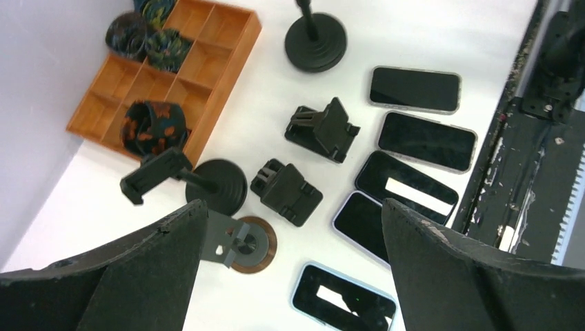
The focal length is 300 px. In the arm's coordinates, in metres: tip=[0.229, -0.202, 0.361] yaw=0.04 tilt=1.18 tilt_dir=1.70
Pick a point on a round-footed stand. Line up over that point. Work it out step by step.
Round-footed stand: pixel (315, 55)
Where the gripper would land: (339, 238)
Gap right in the picture ≈ -0.024 m
Gap up in the picture ≈ 0.315 m
Picture right, in the arm's axes = (cos(yaw), sin(yaw)) = (cos(0.04), sin(0.04)) = (0.999, 0.040)
Picture up, in the arm's axes = (-sin(yaw), cos(yaw)) = (-0.040, 0.999)
Move = gap right · picture right + gap up · picture up = -0.024 · (0.999, 0.040) + 0.315 · (-0.040, 0.999) = (-0.037, 0.314) m
Target = tip + move = (0.229, -0.202) + (-0.037, 0.314) = (0.192, 0.112) m
Distance to move = √((-0.037)² + 0.314²) = 0.316 m
Lined up before the move (within 0.02 m)? 0.316 ≥ 0.02, so no
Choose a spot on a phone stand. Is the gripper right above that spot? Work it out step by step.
Phone stand: pixel (319, 130)
Where the gripper would land: (339, 238)
Gap right in the picture ≈ -0.015 m
Gap up in the picture ≈ 0.147 m
Picture right, in the arm's axes = (cos(yaw), sin(yaw)) = (cos(0.04), sin(0.04)) = (0.999, 0.040)
Picture up, in the arm's axes = (-sin(yaw), cos(yaw)) = (-0.040, 0.999)
Move = gap right · picture right + gap up · picture up = -0.015 · (0.999, 0.040) + 0.147 · (-0.040, 0.999) = (-0.021, 0.146) m
Target = tip + move = (0.229, -0.202) + (-0.021, 0.146) = (0.208, -0.056) m
Distance to move = √((-0.021)² + 0.146²) = 0.148 m
Lined up (within 0.02 m)? 0.148 ≥ 0.02, so no
